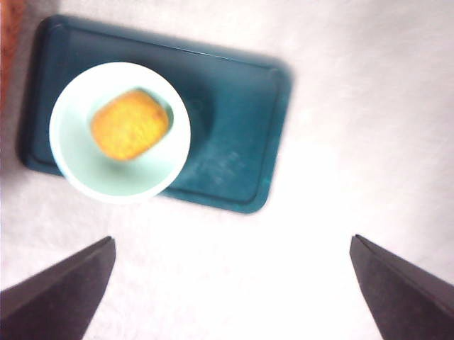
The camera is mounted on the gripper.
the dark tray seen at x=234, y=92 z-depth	333 mm
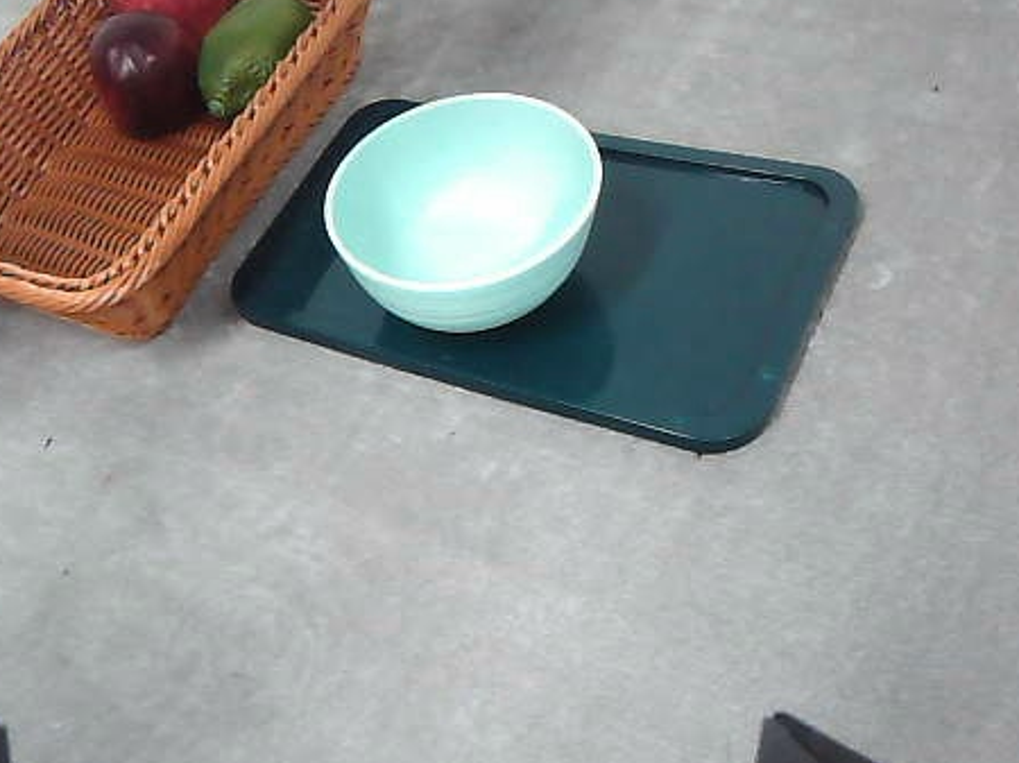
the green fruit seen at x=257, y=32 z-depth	533 mm
